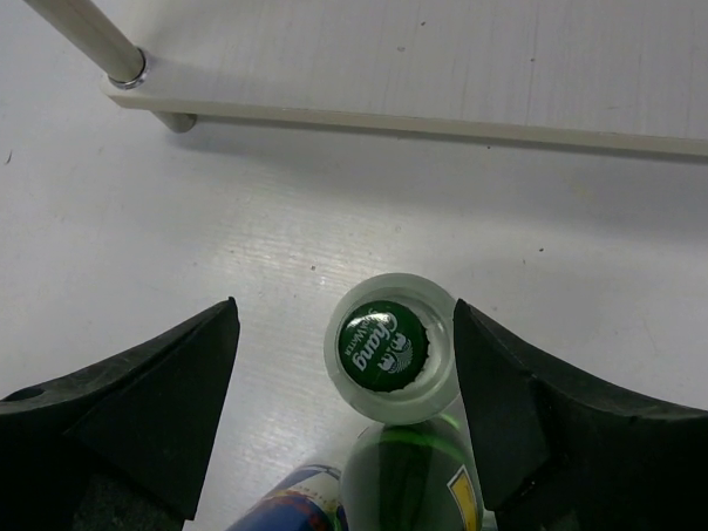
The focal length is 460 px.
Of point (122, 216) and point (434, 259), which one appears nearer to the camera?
point (434, 259)

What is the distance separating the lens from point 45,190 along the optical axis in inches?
14.38

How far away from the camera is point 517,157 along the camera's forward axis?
12.03 inches

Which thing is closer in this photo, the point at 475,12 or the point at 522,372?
the point at 522,372

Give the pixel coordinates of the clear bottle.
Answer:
[388, 407]

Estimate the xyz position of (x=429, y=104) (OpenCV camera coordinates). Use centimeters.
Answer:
(4.2, -9.0, 25.5)

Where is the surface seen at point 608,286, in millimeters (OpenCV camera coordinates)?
(158, 13, 282)

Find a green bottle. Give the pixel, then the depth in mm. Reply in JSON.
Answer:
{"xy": [403, 484], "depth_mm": 168}

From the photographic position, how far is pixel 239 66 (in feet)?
0.918

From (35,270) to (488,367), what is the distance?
0.372 metres

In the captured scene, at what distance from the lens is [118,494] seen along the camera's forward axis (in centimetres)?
7.9

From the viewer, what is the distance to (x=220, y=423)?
309mm

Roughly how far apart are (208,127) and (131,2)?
0.092 metres

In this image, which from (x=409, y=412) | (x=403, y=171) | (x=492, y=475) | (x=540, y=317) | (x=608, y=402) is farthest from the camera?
(x=403, y=171)

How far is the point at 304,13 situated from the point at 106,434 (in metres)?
0.274

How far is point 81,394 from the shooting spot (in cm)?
7.6

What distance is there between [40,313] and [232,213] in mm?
166

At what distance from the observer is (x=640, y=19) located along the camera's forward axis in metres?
0.243

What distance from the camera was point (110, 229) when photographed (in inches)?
13.73
